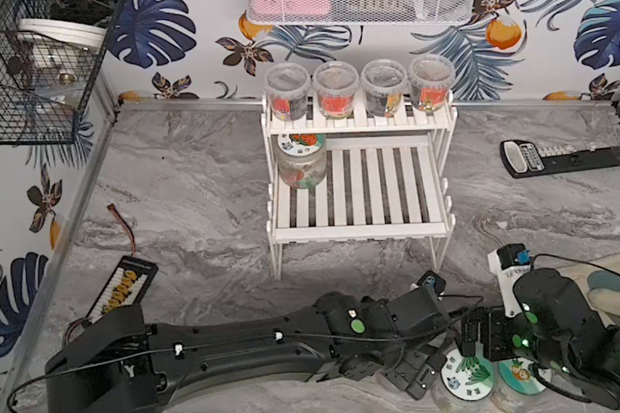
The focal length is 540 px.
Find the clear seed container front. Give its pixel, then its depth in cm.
(336, 82), 79.8 cm
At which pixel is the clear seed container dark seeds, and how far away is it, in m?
(383, 81), 0.801 m
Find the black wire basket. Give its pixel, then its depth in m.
(21, 70), 0.946 m
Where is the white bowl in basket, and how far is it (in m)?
(49, 38), 0.799 m
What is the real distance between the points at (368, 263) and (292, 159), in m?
0.256
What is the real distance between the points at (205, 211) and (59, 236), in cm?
29.5
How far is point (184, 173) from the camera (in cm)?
111.8
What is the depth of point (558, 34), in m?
1.133
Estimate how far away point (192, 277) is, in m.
0.974
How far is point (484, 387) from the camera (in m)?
0.773
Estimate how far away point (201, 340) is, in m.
0.478
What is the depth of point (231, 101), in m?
1.276
